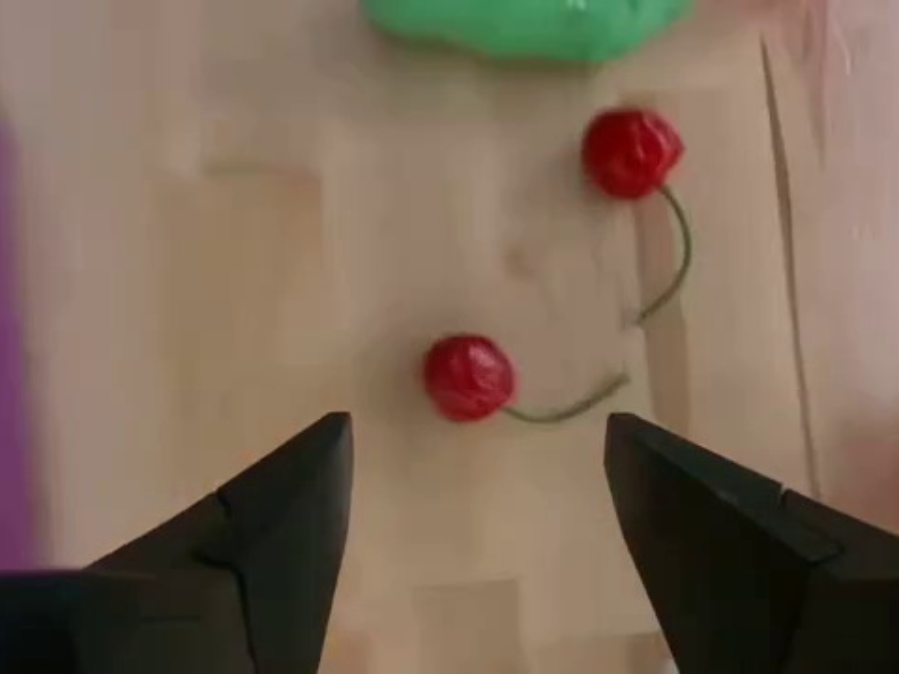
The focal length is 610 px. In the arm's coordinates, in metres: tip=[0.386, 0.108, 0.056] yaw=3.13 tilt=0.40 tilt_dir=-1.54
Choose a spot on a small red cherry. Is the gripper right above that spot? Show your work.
Small red cherry: pixel (467, 366)
Spot straight below the gripper: (482, 414)
Error right in the picture ≈ -0.004 m
Error up in the picture ≈ 0.013 m
Picture right, in the arm's axes = (cos(yaw), sin(yaw)) = (cos(3.13), sin(3.13)) = (-1.000, 0.012)
Picture up, in the arm's axes = (-sin(yaw), cos(yaw)) = (-0.012, -1.000)
Move = error right · picture right + error up · picture up = -0.004 · (-1.000, 0.012) + 0.013 · (-0.012, -1.000) = (0.004, -0.013) m
Goal = tip + move = (0.386, 0.108) + (0.004, -0.013) = (0.390, 0.095) m
Length of the move = √(0.004² + (-0.013)²) = 0.014 m
Lined up (within 0.02 m)? 0.014 < 0.02, so yes
